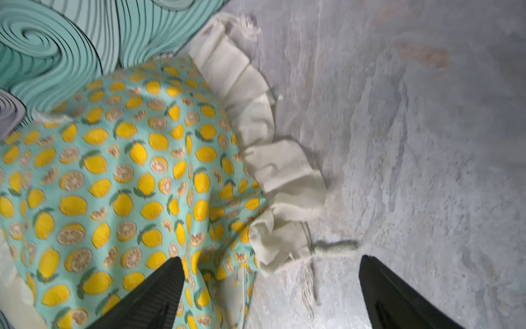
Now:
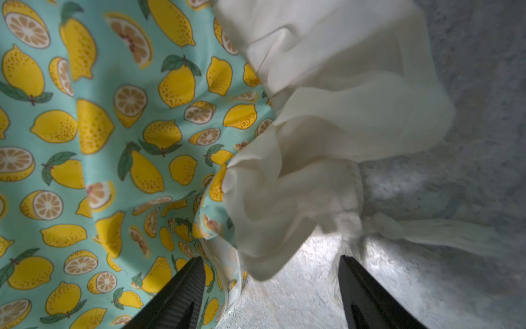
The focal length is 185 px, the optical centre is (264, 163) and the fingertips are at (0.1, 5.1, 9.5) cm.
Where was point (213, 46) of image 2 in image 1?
[241, 174]
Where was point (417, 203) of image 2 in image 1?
[330, 239]
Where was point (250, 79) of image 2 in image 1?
[254, 185]
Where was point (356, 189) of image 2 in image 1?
[306, 235]
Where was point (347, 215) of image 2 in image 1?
[303, 248]
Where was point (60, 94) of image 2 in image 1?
[159, 194]
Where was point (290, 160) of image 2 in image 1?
[277, 223]
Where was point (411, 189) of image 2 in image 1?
[327, 234]
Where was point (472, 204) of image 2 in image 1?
[347, 237]
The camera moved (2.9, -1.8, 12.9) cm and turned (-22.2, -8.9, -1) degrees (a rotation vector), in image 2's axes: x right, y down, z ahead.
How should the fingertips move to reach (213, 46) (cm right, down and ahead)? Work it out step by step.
Same point in image 1: (241, 174)
Lens distortion: small, but non-square pixels can throw off triangulation
Estimated depth ≈ 10.2 cm
Right of the camera ≈ -2.8 cm
Down from the camera ≈ -6.0 cm
From the fingertips = (right, down, depth) - fingertips = (-2.8, -6.0, 10.2) - (0.1, 5.1, 9.5) = (-2.9, -11.1, 0.7) cm
Is that point where the fingertips would close? no
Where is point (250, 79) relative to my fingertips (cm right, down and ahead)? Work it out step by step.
Same point in image 1: (254, 185)
Lens distortion: small, but non-square pixels can throw off triangulation
Estimated depth ≈ 10.7 cm
Right of the camera ≈ -0.8 cm
Down from the camera ≈ -4.5 cm
From the fingertips = (right, down, depth) - fingertips = (-0.8, -4.5, 10.7) - (0.1, 5.1, 9.5) = (-0.9, -9.6, 1.2) cm
Is that point where the fingertips would close? no
